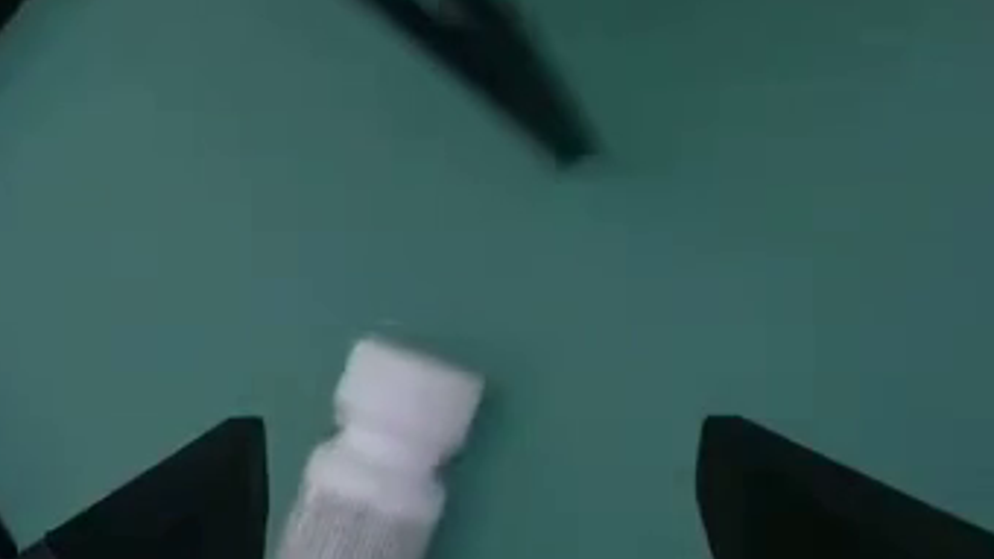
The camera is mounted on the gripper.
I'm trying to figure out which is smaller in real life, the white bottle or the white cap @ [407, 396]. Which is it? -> The white cap
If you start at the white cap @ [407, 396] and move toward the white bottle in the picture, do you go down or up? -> Down
